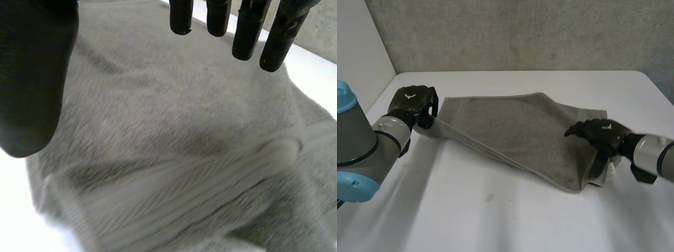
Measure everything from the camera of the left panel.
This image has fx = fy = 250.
depth to pixel (x=332, y=45): 56.9 centimetres
pixel (x=329, y=158) distance from viewpoint: 35.1 centimetres
pixel (x=198, y=19) depth value: 58.9 centimetres
